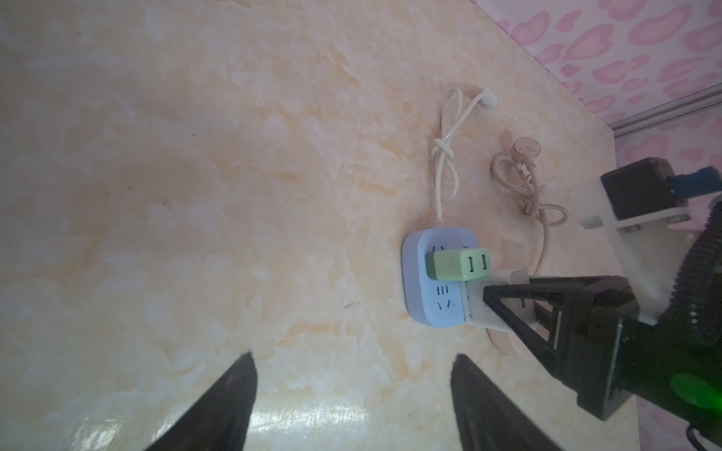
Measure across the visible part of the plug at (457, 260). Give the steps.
Actual size ≈ 2.7 cm
Opposite edges: (457, 249), (459, 280)
Size in pixels = √((459 - 457)² + (280 - 249)²) = 31 px
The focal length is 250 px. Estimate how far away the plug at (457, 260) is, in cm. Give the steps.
Depth = focal length × actual size / size in pixels = 250 × 2.7 / 31 = 21.8 cm
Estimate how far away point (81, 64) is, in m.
0.179
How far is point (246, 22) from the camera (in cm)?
23.8
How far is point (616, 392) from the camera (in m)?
0.153
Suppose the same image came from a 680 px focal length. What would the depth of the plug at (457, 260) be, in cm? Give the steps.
Depth = focal length × actual size / size in pixels = 680 × 2.7 / 31 = 59.2 cm
